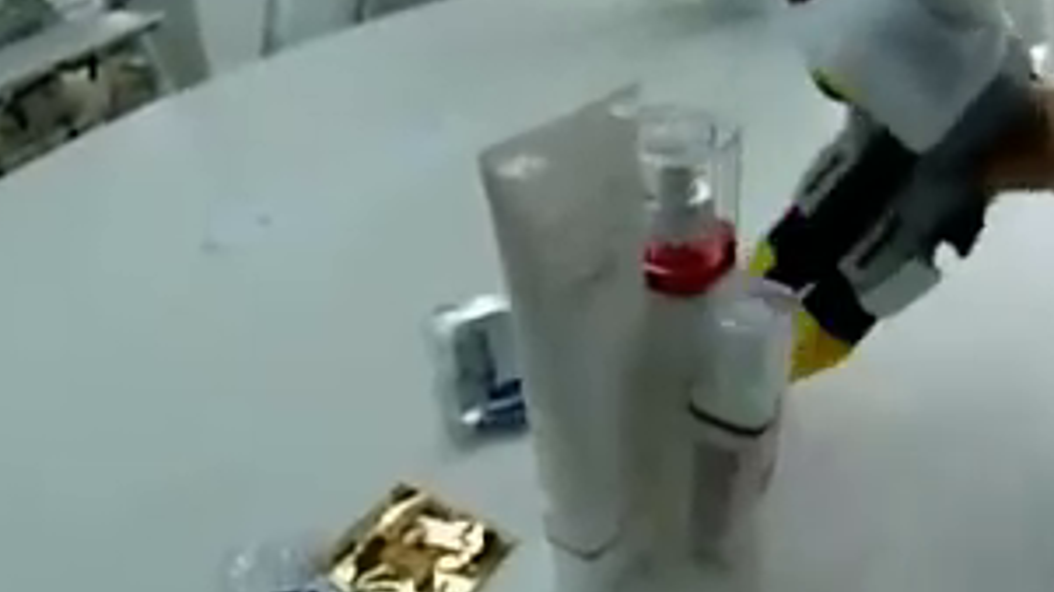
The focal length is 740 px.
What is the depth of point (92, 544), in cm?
31.1
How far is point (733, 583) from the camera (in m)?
0.276
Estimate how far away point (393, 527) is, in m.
0.313
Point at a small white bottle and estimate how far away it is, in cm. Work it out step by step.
Position in the image: (737, 390)
Endpoints: (690, 416), (777, 428)
Apparent span = sqrt((777 - 690)**2 + (428 - 416)**2) = 88 px
Actual span ~ 2.9 cm
Depth = focal length * actual span / apparent span = 740 * 2.9 / 88 = 24.4 cm
